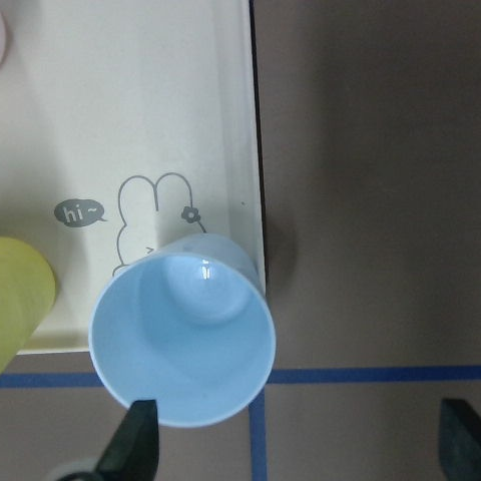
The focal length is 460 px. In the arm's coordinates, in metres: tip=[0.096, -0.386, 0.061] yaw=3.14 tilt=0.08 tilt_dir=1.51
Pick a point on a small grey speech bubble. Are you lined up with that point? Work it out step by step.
Small grey speech bubble: at (76, 212)
Going straight down, the gripper lands at: (292, 316)
Gap right in the picture: about -0.109 m
Gap up in the picture: about 0.059 m
Picture right, in the arm's axes = (cos(yaw), sin(yaw)) = (cos(3.14), sin(3.14)) = (-1.000, 0.002)
Picture up, in the arm's axes = (-sin(yaw), cos(yaw)) = (-0.002, -1.000)
Move = gap right * picture right + gap up * picture up = -0.109 * (-1.000, 0.002) + 0.059 * (-0.002, -1.000) = (0.109, -0.059) m
Target = tip + move = (0.096, -0.386) + (0.109, -0.059) = (0.205, -0.445) m
Length of the move = sqrt(0.109^2 + (-0.059)^2) = 0.124 m
Lined up (within 0.02 m)? 0.124 >= 0.02, so no
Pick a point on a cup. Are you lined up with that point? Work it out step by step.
Cup: at (182, 335)
Going straight down, the gripper lands at: (292, 316)
Gap right in the picture: about -0.057 m
Gap up in the picture: about -0.005 m
Picture right, in the arm's axes = (cos(yaw), sin(yaw)) = (cos(3.14), sin(3.14)) = (-1.000, 0.002)
Picture up, in the arm's axes = (-sin(yaw), cos(yaw)) = (-0.002, -1.000)
Move = gap right * picture right + gap up * picture up = -0.057 * (-1.000, 0.002) + (-0.005) * (-0.002, -1.000) = (0.057, 0.005) m
Target = tip + move = (0.096, -0.386) + (0.057, 0.005) = (0.153, -0.381) m
Length of the move = sqrt(0.057^2 + 0.005^2) = 0.057 m
Lined up (within 0.02 m)? 0.057 >= 0.02, so no
